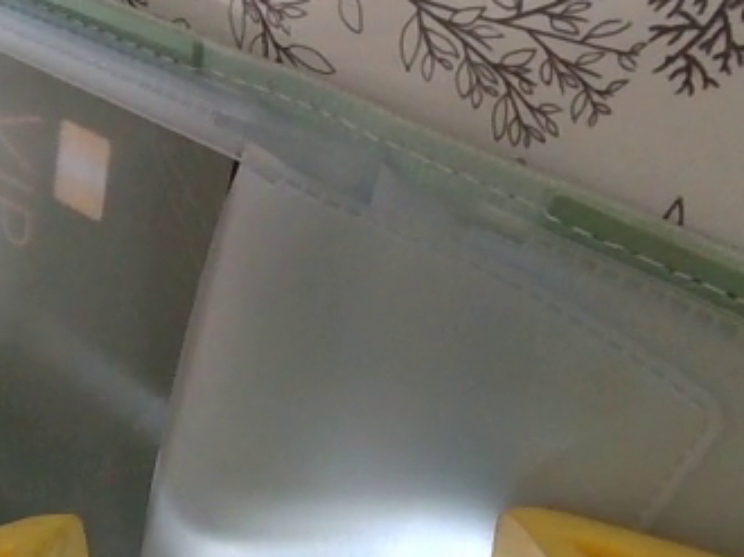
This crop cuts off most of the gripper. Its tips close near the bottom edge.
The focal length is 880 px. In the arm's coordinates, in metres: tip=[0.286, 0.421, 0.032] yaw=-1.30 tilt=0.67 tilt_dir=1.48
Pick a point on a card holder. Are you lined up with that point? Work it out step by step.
Card holder: pixel (240, 319)
Spot straight below the gripper: (332, 520)
Offset right in the image ≈ -0.010 m
Offset up in the image ≈ 0.024 m
Image right, in the arm's axes = (cos(yaw), sin(yaw)) = (cos(-1.30), sin(-1.30)) = (0.267, -0.964)
Image up, in the arm's axes = (-sin(yaw), cos(yaw)) = (0.964, 0.267)
Move = offset right × image right + offset up × image up = -0.010 × (0.267, -0.964) + 0.024 × (0.964, 0.267) = (0.020, 0.016) m
New position = tip + move = (0.286, 0.421) + (0.020, 0.016) = (0.306, 0.437) m
Distance to move = √(0.020² + 0.016²) = 0.026 m
Lined up (within 0.02 m)? 0.026 ≥ 0.02, so no
